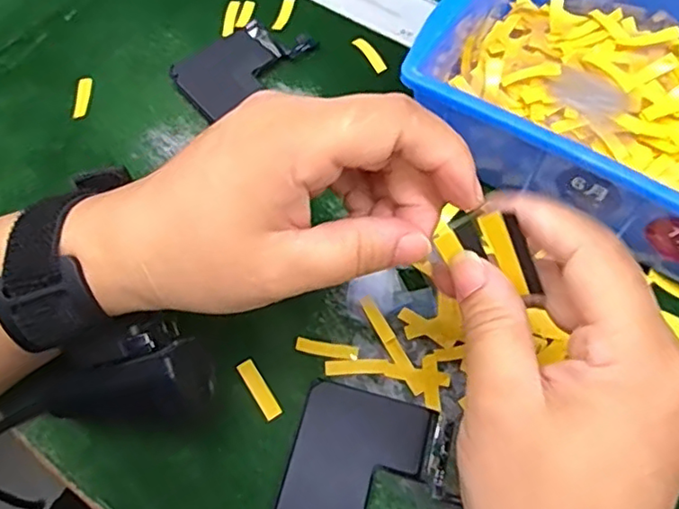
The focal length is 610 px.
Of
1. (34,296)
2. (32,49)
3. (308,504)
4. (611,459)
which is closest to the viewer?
(611,459)

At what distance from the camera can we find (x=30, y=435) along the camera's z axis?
27.1 centimetres

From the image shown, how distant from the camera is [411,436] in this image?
267mm

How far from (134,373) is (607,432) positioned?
0.530 ft

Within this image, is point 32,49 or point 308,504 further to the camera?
point 32,49

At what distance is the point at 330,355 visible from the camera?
0.936ft

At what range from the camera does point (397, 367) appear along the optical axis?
0.28 meters

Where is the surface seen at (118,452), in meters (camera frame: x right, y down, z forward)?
(-0.100, 0.090, 0.269)

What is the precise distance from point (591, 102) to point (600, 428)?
0.20 meters

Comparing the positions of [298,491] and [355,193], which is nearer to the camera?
[355,193]

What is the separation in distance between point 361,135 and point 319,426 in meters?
0.15

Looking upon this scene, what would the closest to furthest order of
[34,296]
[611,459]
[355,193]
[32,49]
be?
[611,459] < [34,296] < [355,193] < [32,49]

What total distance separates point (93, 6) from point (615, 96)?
31.9cm

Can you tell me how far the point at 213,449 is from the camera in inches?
10.56

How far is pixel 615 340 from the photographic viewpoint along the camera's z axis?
0.16m

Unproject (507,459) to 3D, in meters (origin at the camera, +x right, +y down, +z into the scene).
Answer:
(0.045, 0.055, 0.166)

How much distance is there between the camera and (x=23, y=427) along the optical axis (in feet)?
0.90

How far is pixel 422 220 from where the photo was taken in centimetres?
20.7

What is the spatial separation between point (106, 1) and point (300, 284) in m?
0.30

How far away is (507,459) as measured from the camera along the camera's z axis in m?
0.17

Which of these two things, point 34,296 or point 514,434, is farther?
point 34,296

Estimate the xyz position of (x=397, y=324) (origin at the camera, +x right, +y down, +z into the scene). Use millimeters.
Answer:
(27, 33, 293)

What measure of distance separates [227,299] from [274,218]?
3.2cm
